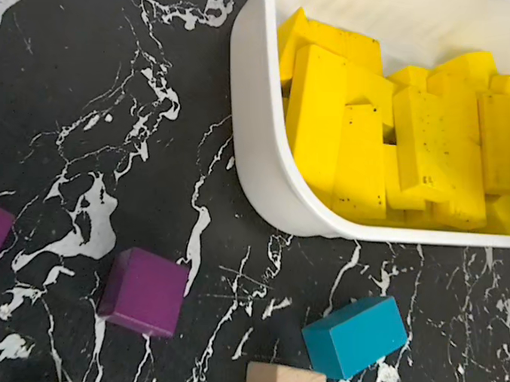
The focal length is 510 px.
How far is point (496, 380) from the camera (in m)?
0.329
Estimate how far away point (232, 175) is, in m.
0.291
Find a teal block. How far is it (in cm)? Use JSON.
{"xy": [358, 335], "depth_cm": 26.5}
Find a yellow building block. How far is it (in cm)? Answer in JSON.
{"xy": [508, 134], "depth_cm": 31.4}
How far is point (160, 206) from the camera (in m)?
0.267
